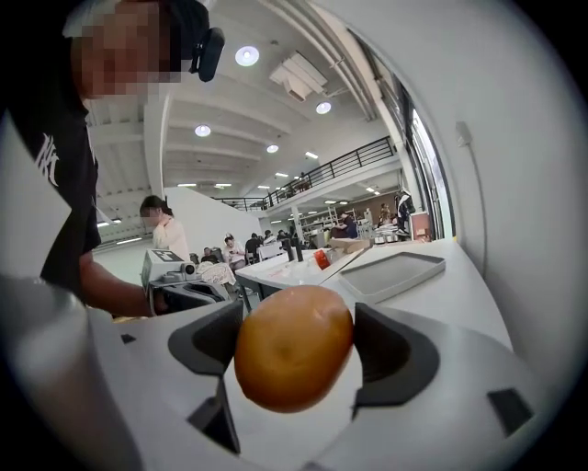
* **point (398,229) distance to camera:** 3191 mm
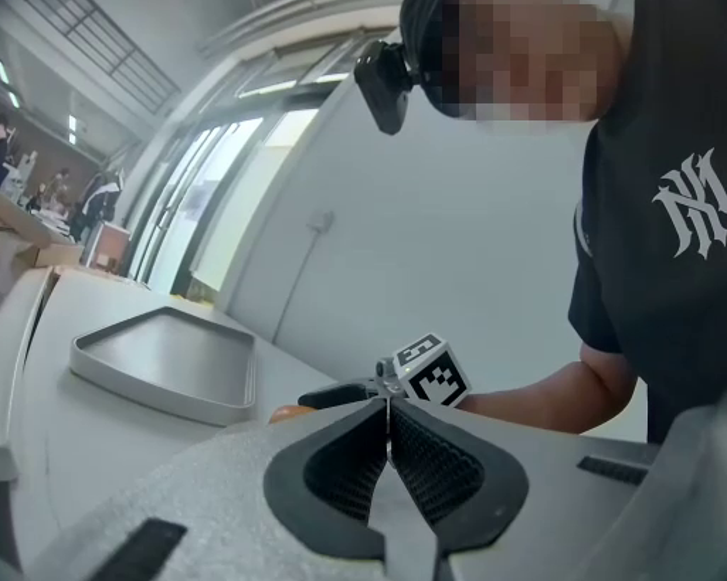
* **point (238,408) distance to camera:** 236 mm
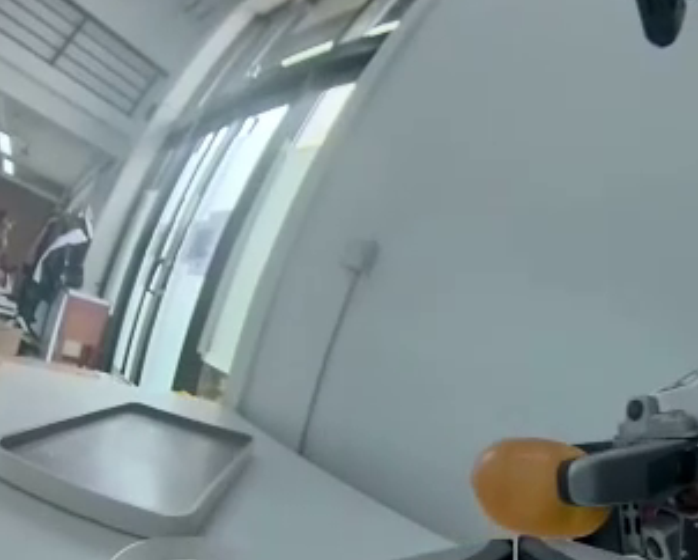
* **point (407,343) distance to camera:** 804 mm
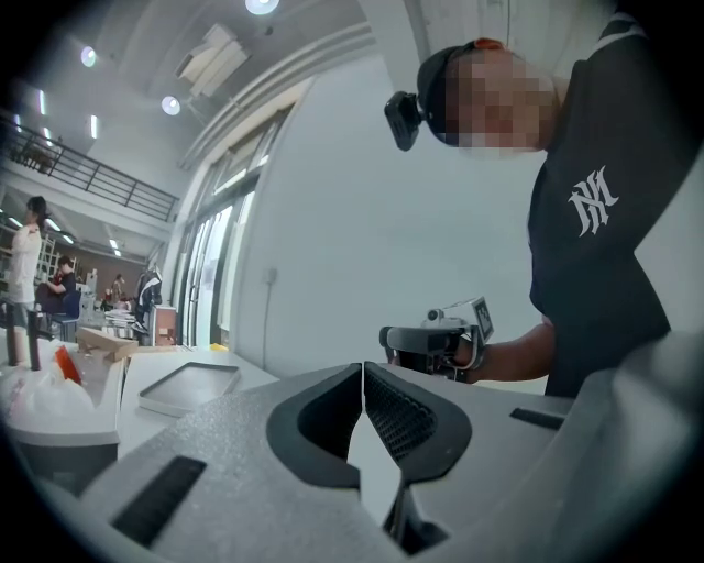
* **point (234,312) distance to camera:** 988 mm
